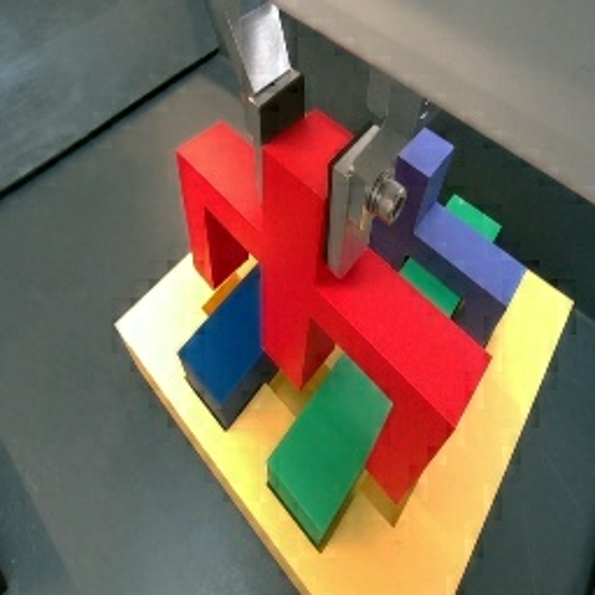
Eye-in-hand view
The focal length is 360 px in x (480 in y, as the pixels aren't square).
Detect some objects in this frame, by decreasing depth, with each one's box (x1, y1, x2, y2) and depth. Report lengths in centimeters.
1. green block: [446, 195, 502, 242], 25.6 cm
2. green block: [400, 258, 460, 316], 23.5 cm
3. blue block: [411, 205, 525, 344], 22.2 cm
4. purple block: [370, 130, 525, 344], 21.2 cm
5. blue block: [370, 130, 453, 270], 20.9 cm
6. blue block: [179, 267, 277, 428], 20.4 cm
7. yellow board: [116, 256, 572, 595], 18.7 cm
8. green block: [267, 356, 393, 546], 18.0 cm

